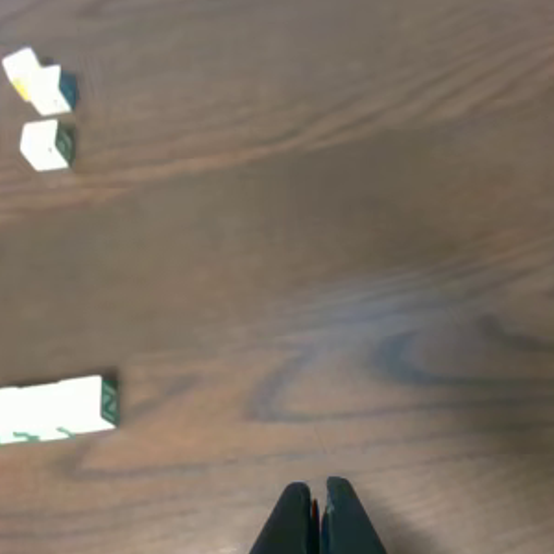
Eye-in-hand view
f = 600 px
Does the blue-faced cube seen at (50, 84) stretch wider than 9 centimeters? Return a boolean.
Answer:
False
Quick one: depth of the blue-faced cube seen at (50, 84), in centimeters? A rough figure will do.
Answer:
53
